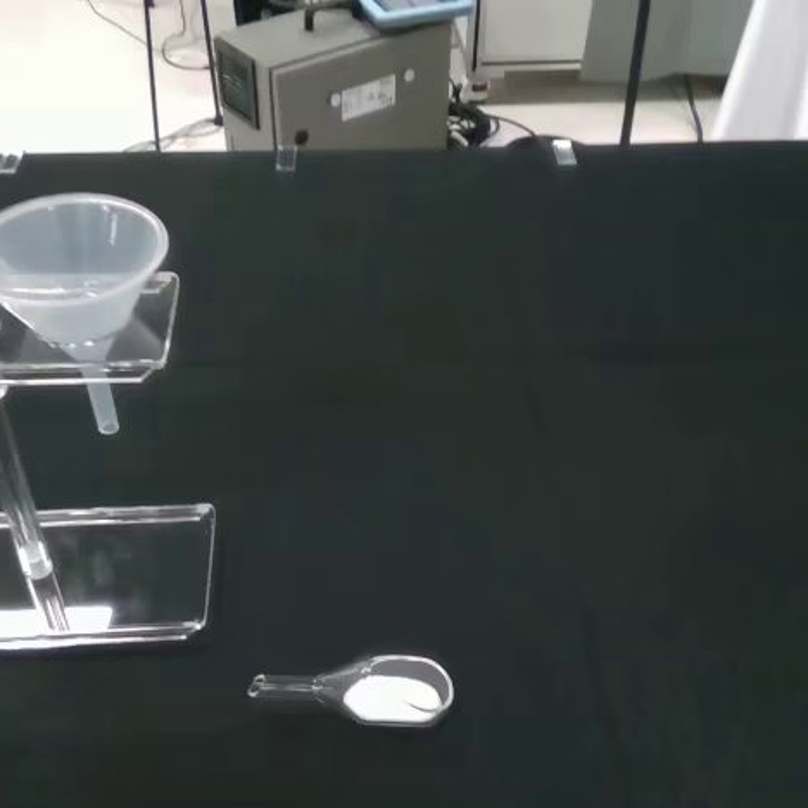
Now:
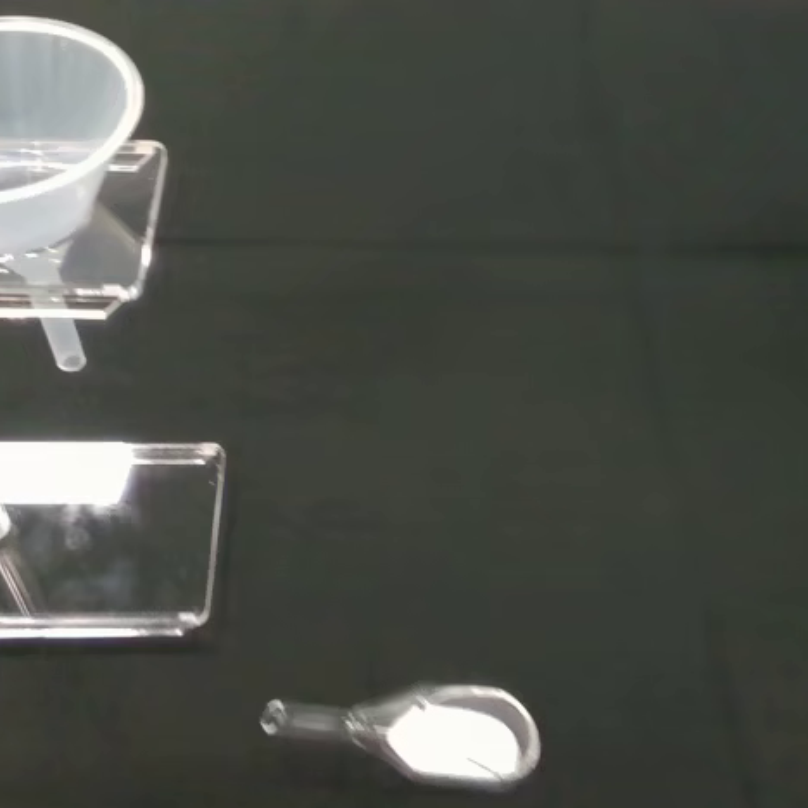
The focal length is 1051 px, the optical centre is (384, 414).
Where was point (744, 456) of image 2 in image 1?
[609, 497]
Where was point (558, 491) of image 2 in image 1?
[469, 527]
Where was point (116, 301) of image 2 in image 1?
[149, 370]
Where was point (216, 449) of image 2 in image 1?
[209, 508]
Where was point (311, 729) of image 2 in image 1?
[285, 691]
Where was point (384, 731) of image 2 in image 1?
[339, 692]
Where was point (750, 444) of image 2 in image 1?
[613, 489]
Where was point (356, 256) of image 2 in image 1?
[312, 367]
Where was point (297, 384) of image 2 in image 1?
[269, 460]
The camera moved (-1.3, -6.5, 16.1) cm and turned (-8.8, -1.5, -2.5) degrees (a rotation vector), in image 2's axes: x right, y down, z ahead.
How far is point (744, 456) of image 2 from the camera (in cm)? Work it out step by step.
Match in image 1: (609, 497)
Lens distortion: small
With the camera's turn undone = (609, 497) rotated by (8.8, 1.5, 2.5) degrees = (637, 346)
Shift in y = 346 - 456 = -110 px
Pixels from centre = 346 - 414 = -68 px
Depth = (focal length * move down - pixels from centre * move ahead) / shift = (1051 * (-6.5) - (-68) * 16.1) / (-110) = (-6831.5 - (-1094.8)) / (-110) = -5736.7 / (-110) = 52.2 cm
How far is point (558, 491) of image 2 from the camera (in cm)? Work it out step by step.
Match in image 1: (469, 527)
Lens distortion: small
With the camera's turn undone = (469, 527) rotated by (8.8, 1.5, 2.5) degrees = (495, 369)
Shift in y = 369 - 491 = -122 px
Pixels from centre = 369 - 414 = -45 px
Depth = (focal length * move down - pixels from centre * move ahead) / shift = (1051 * (-6.5) - (-45) * 16.1) / (-122) = (-6831.5 - (-724.5)) / (-122) = -6107 / (-122) = 50.1 cm
